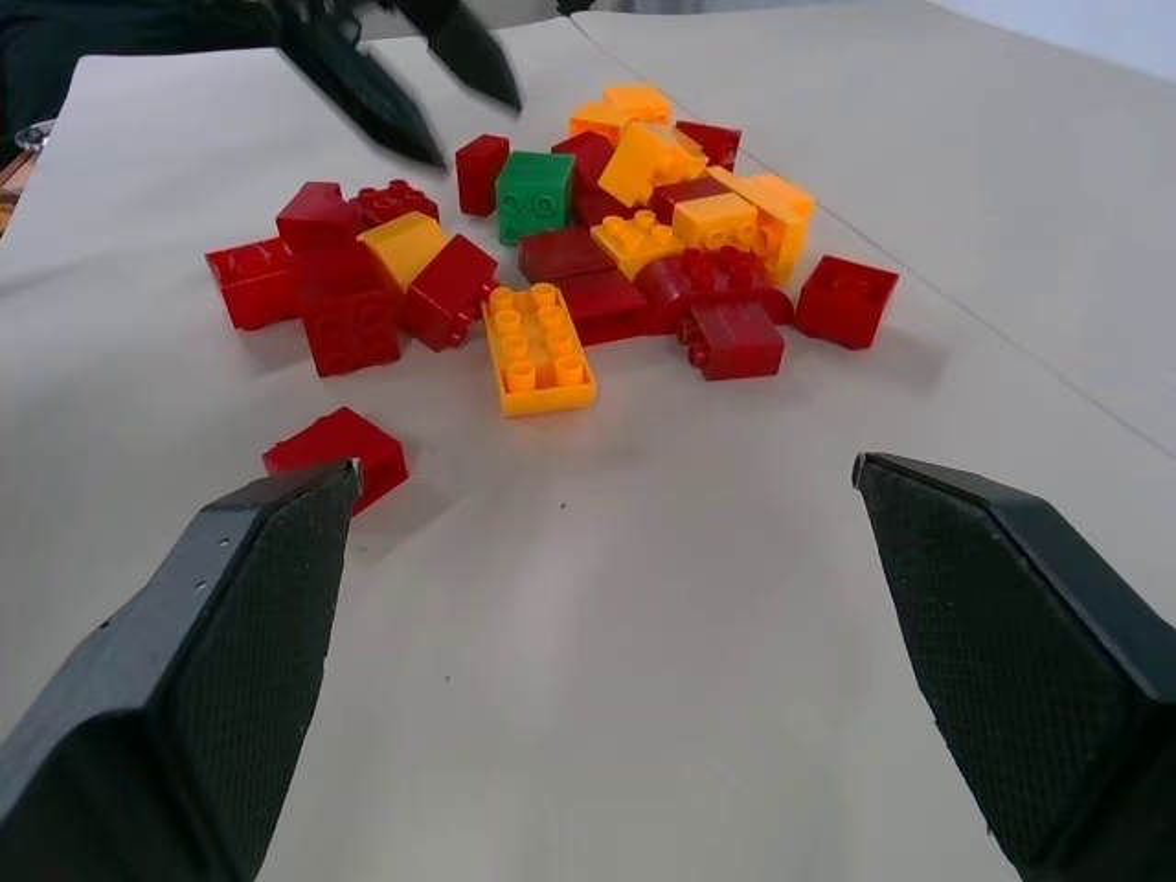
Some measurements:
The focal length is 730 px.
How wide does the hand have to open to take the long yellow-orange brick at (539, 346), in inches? The breadth of the long yellow-orange brick at (539, 346) is about 1.2 in.
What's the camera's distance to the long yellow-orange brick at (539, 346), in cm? The depth of the long yellow-orange brick at (539, 346) is 25.5 cm.
